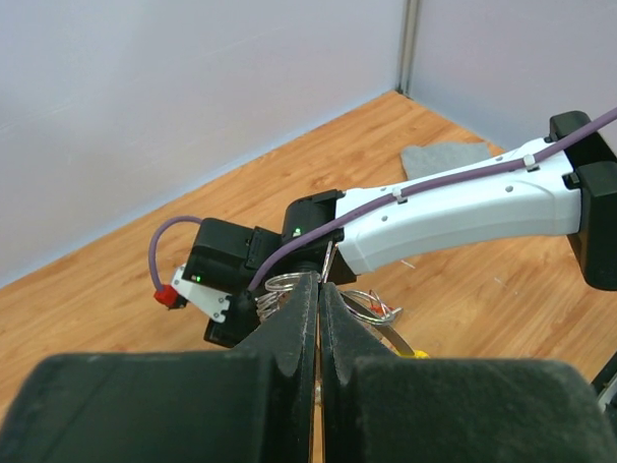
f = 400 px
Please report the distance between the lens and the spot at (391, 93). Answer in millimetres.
~1006 millimetres.

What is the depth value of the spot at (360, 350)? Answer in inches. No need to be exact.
~3 inches.

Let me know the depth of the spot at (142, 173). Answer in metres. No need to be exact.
~0.74 metres.

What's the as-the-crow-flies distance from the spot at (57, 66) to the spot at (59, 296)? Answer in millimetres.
~359 millimetres.

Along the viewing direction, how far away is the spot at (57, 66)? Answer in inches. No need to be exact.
~22 inches.

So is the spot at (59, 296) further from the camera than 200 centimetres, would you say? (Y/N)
N.

